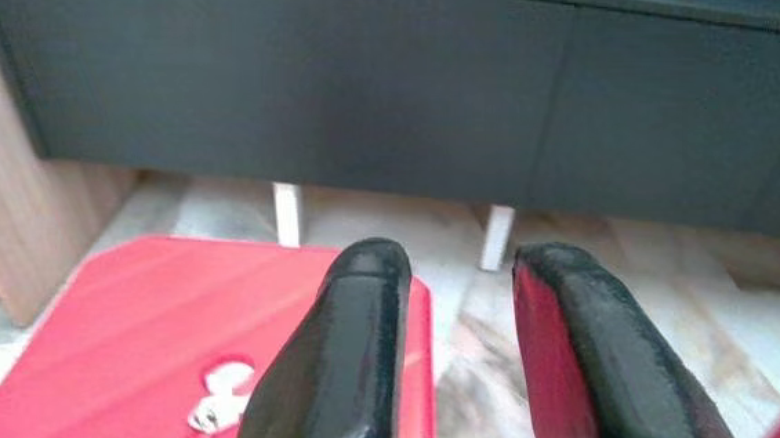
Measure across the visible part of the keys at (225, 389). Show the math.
Real span ≈ 5.0 cm
Edge pixels: (207, 434), (238, 361)
Span in the image = √((238 − 207)² + (434 − 361)²) = 79 px
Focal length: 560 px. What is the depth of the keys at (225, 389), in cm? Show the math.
Distance = focal length × real span ÷ span in the image = 560 × 5.0 ÷ 79 = 35.4 cm
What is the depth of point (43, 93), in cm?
80.9
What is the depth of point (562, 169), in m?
0.882
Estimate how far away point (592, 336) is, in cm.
6.5
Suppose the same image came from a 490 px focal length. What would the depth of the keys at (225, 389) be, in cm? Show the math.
Distance = focal length × real span ÷ span in the image = 490 × 5.0 ÷ 79 = 31.0 cm
